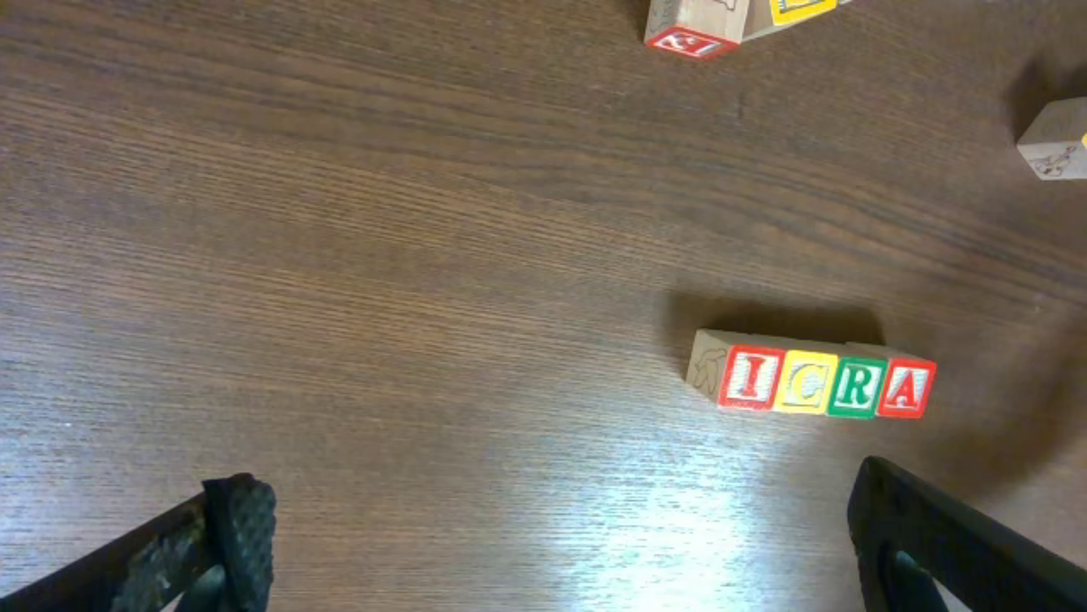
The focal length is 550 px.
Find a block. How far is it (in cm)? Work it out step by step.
Pixel: (1050, 145)
Edge pixels: (1052, 102), (1052, 179)
Size in the image = 179 - 102 = 77 px
Physical size ~ 4.0 cm
Depth = focal length * physical size / size in the image = 550 * 4.0 / 77 = 28.6 cm
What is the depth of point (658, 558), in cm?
29.5
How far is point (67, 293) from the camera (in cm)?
20.2
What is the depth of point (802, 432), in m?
0.302
